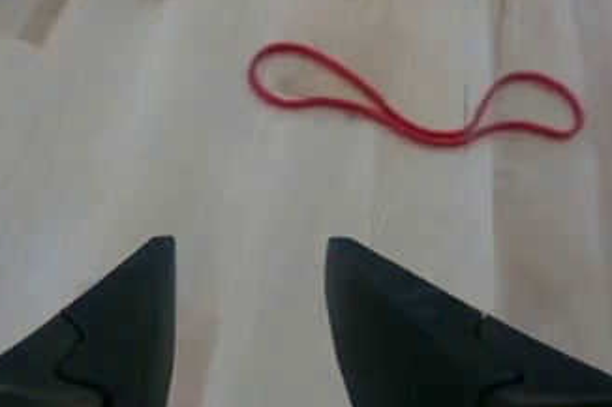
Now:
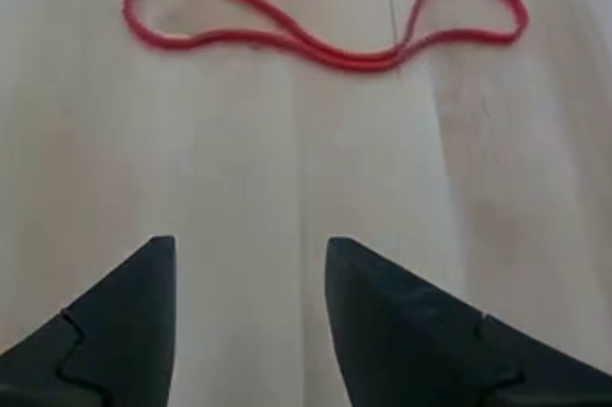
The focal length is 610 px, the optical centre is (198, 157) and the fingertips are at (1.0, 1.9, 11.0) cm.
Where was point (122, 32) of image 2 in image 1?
[246, 90]
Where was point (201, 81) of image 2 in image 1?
[303, 137]
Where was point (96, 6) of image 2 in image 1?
[226, 68]
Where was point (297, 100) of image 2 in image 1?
[377, 163]
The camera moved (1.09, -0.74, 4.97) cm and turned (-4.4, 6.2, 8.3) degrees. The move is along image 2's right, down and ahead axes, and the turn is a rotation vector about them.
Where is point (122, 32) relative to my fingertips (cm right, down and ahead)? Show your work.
Match in image 1: (246, 90)
Lens distortion: small
Corrected for the turn = (246, 90) rotated by (4.4, -6.2, -8.3) degrees = (167, 41)
Parallax in x = 167 - 122 = 45 px
Pixels from centre = 167 - 198 = -31 px
Depth = (focal length × move right - pixels from centre × move ahead) / parallax = (610 × 1.09 - (-31) × 4.97) / 45 = (664.9 - (-154.07)) / 45 = 818.97 / 45 = 18.2 cm
Right of the camera = (x - centre x) × depth / focal length = (122 - 198) × 18.2 / 610 = -2.3 cm
Down from the camera = (y - centre y) × depth / focal length = (32 - 157) × 18.2 / 610 = -3.7 cm
From the fingertips = (right, down, depth) - fingertips = (-2.3, -3.7, 18.2) - (1.0, 1.9, 11.0) = (-3.3, -5.6, 7.2) cm
Between the fingers? no
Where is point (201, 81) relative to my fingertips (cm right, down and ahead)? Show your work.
Match in image 1: (303, 137)
Lens distortion: small
Corrected for the turn = (303, 137) rotated by (4.4, -6.2, -8.3) degrees = (229, 80)
Parallax in x = 229 - 201 = 28 px
Pixels from centre = 229 - 198 = 31 px
Depth = (focal length × move right - pixels from centre × move ahead) / parallax = (610 × 1.09 - 31 × 4.97) / 28 = (664.9 - 154.07) / 28 = 510.83 / 28 = 18.2 cm
Right of the camera = (x - centre x) × depth / focal length = (201 - 198) × 18.2 / 610 = 0.1 cm
Down from the camera = (y - centre y) × depth / focal length = (81 - 157) × 18.2 / 610 = -2.3 cm
From the fingertips = (right, down, depth) - fingertips = (0.1, -2.3, 18.2) - (1.0, 1.9, 11.0) = (-0.9, -4.2, 7.2) cm
Between the fingers? no
